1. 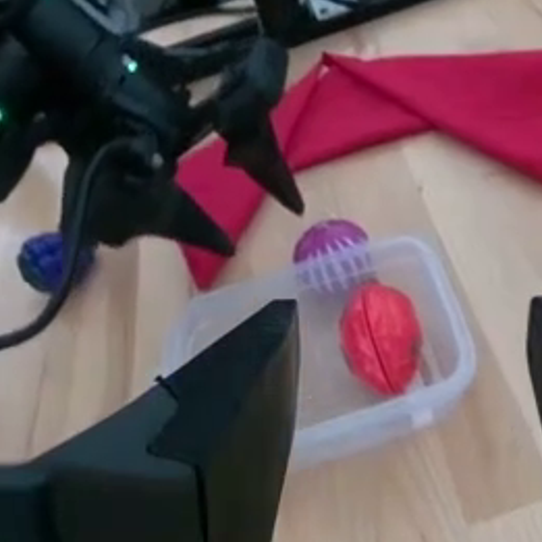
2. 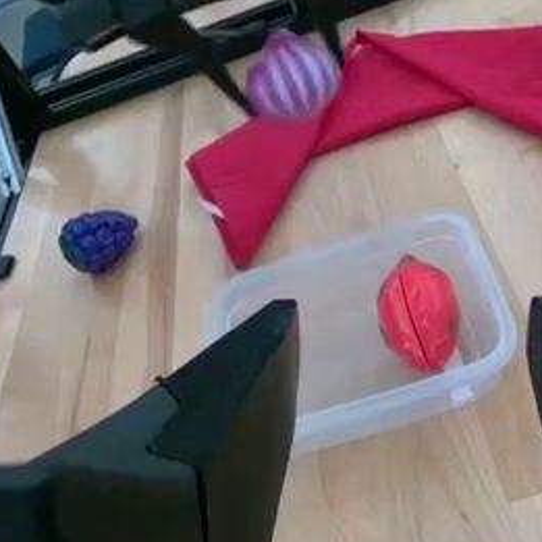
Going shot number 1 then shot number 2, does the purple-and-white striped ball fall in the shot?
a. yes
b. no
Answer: b
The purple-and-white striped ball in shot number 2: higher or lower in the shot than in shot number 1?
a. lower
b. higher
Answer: b
